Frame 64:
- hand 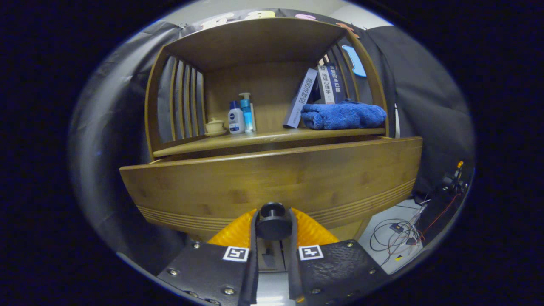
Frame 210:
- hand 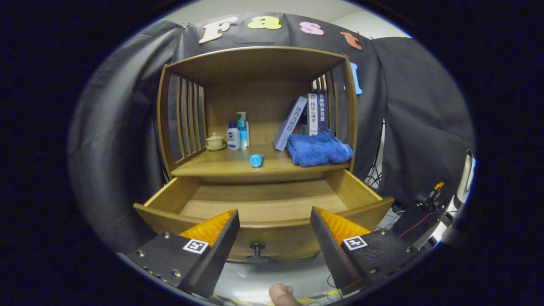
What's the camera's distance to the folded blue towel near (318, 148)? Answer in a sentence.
The folded blue towel near (318, 148) lies at roughly 0.344 m from the camera.

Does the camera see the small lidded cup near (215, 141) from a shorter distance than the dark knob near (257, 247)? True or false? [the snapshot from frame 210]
False.

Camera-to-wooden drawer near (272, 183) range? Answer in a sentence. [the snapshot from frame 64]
The wooden drawer near (272, 183) lies at roughly 0.137 m from the camera.

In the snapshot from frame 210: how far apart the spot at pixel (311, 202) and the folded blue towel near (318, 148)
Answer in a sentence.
A string stretched from the spot at pixel (311, 202) to the folded blue towel near (318, 148) would measure 0.183 m.

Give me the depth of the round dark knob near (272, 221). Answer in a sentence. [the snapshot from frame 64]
The distance between the lens and the round dark knob near (272, 221) is 0.110 m.

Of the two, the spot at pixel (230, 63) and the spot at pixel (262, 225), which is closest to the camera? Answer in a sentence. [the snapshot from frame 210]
The spot at pixel (230, 63) and the spot at pixel (262, 225) differ in depth, and the closer of them is the spot at pixel (262, 225).

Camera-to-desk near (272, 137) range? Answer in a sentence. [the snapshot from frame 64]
The desk near (272, 137) has a depth from the camera of 0.231 m.

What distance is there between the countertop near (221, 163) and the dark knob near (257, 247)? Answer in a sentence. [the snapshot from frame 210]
A string stretched from the countertop near (221, 163) to the dark knob near (257, 247) would measure 0.293 m.

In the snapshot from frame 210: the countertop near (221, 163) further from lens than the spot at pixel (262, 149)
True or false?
False.

